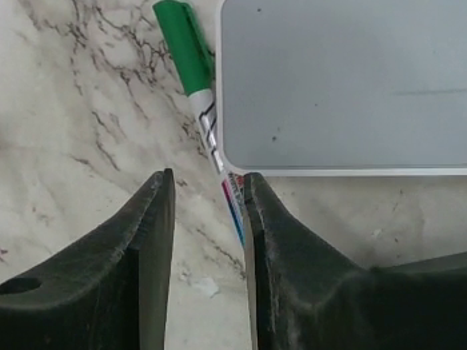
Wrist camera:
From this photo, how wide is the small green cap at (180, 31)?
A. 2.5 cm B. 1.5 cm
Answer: B
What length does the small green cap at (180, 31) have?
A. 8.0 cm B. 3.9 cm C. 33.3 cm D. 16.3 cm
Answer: B
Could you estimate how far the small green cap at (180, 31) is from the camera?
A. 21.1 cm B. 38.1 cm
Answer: A
